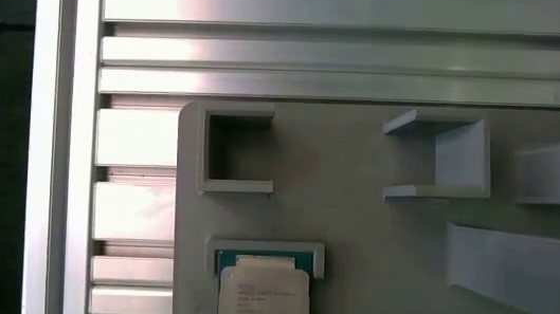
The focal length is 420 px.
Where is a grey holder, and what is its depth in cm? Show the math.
Position in the image: (461, 139)
Edges: (436, 114), (436, 197)
Size in pixels = 197 − 114 = 83 px
True size ≈ 3.6 cm
Distance = focal length × true size / size in pixels = 420 × 3.6 / 83 = 18.2 cm
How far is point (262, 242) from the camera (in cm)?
20.5
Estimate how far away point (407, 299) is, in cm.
21.6
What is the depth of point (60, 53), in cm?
23.0
